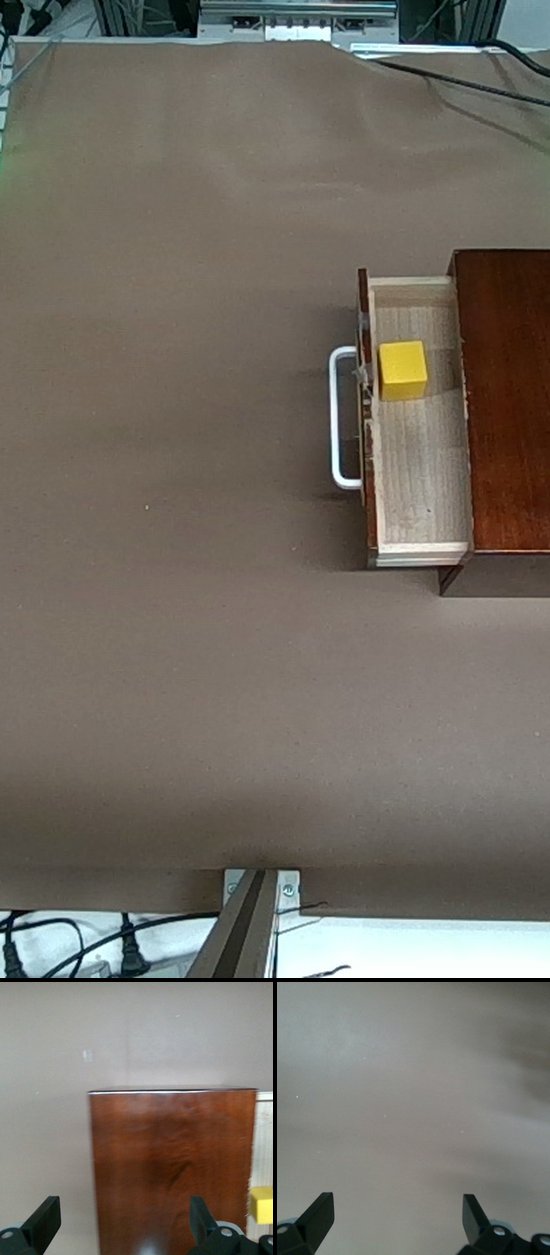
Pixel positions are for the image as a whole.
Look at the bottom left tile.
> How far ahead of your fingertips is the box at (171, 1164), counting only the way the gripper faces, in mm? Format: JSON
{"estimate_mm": 189}
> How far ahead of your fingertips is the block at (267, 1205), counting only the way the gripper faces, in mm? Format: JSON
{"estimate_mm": 224}
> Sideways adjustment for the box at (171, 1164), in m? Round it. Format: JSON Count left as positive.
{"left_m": -0.06}
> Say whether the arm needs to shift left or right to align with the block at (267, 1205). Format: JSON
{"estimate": "right"}
